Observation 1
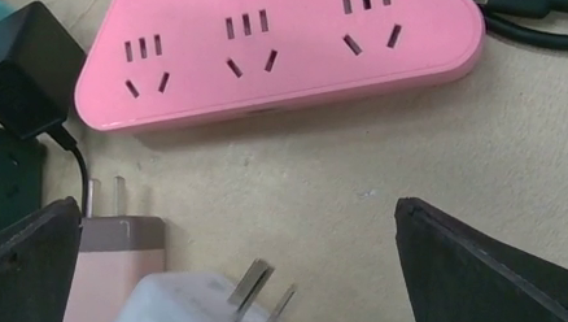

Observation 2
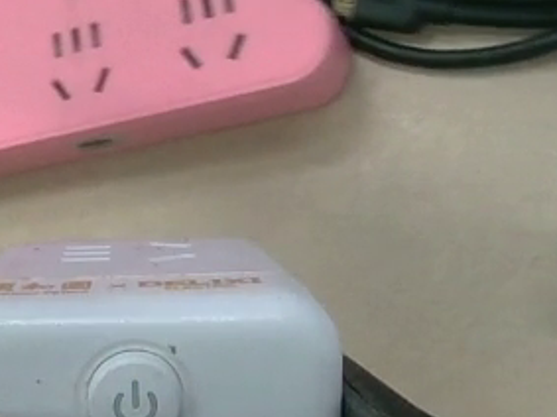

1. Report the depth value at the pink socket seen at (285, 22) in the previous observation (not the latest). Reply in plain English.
It's 18.9 cm away.
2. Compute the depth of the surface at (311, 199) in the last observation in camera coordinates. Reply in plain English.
25.6 cm from the camera.
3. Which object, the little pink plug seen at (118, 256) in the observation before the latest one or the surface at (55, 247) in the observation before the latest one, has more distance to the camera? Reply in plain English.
The little pink plug seen at (118, 256) in the observation before the latest one sits farther back.
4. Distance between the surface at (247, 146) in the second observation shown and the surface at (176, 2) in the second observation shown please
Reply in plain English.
About 4.9 cm.
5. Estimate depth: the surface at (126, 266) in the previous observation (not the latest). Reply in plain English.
It's roughly 20.4 cm from the lens.
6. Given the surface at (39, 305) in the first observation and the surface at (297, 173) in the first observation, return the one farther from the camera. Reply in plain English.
The surface at (297, 173) in the first observation is further.
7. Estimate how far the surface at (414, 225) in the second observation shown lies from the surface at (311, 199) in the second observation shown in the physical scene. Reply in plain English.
3.0 cm or so.
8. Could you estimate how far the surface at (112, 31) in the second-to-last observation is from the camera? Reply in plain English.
Approximately 20.8 cm.
